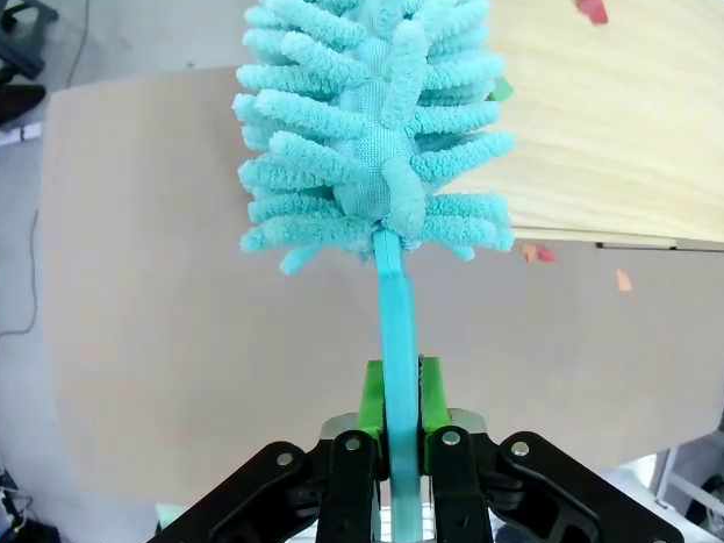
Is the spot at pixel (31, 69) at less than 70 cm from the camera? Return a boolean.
false
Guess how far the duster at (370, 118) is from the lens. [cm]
10.1 cm
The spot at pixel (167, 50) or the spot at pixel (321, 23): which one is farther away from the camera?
the spot at pixel (167, 50)
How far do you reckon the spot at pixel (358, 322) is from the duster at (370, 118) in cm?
43.1 cm
